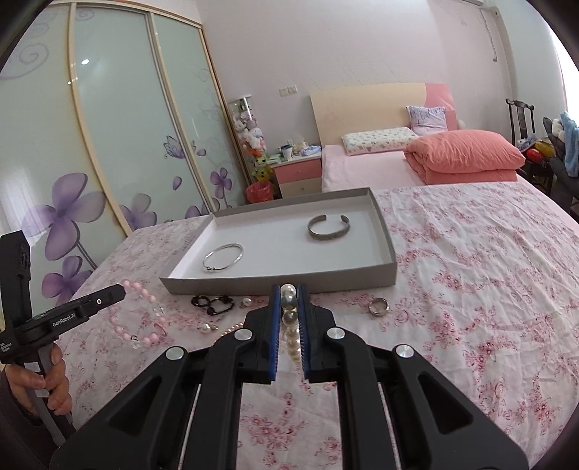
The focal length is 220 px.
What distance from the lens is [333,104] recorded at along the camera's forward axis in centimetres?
182.8

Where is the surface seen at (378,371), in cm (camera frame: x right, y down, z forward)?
(2.9, 4.5, 5.8)

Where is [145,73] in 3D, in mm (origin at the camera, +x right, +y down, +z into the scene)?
(-986, -1104, 984)

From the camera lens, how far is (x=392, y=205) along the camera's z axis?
366 millimetres

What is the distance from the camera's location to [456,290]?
0.618ft

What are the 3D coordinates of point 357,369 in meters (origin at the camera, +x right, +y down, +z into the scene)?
(0.020, 0.039, 0.054)

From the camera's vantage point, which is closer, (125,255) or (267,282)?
(267,282)

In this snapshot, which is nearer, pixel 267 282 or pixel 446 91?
pixel 267 282

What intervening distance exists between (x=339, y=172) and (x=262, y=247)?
47.70 inches

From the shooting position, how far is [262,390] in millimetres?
164

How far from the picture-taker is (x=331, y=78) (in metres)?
1.739

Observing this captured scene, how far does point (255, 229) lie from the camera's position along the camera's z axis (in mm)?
412

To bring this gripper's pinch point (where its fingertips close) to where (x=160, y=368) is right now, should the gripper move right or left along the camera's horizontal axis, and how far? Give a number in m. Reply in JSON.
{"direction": "left", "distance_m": 0.041}

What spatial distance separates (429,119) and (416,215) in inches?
77.41

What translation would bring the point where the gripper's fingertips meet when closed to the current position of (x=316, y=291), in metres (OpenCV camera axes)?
(0.030, 0.027, 0.116)

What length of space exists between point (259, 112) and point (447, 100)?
1968 mm

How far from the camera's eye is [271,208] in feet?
1.410

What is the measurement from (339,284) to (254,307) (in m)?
0.103

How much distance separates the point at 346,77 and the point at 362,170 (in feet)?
3.782

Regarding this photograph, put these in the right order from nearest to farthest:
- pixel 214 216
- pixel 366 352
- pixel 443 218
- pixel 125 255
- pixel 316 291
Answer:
pixel 366 352 → pixel 316 291 → pixel 443 218 → pixel 214 216 → pixel 125 255

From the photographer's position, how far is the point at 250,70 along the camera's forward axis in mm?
1789

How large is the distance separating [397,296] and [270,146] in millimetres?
2272

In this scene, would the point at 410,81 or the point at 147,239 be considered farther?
the point at 410,81

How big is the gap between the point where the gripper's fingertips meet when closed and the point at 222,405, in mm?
89

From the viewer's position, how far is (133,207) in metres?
1.006

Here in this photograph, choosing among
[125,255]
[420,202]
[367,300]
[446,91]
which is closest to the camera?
[367,300]

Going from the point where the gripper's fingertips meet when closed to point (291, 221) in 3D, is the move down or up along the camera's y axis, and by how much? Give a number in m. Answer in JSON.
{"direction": "up", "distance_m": 0.060}
